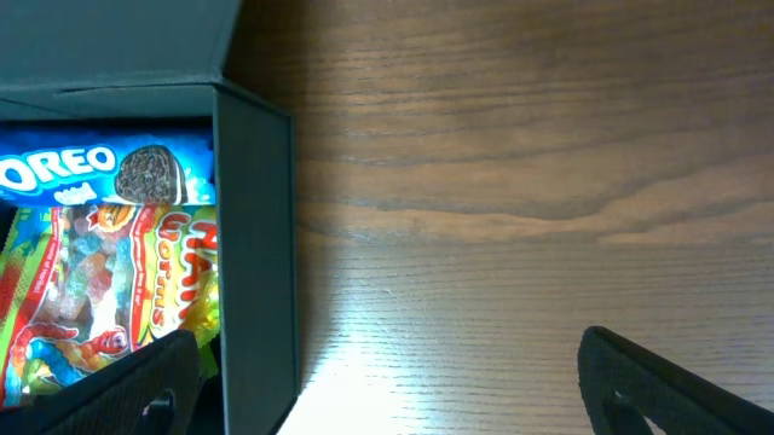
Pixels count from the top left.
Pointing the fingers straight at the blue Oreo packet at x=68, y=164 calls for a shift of 172mm to the left and 8mm up.
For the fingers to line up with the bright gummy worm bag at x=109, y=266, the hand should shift 164mm to the left.
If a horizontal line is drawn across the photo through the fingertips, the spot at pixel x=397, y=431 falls below it.
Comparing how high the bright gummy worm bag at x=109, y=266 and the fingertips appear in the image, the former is higher.
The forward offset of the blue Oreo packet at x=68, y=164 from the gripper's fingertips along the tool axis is 131mm.
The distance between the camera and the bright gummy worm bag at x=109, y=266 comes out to 231mm.
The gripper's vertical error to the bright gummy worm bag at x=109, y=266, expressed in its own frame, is 53mm down.
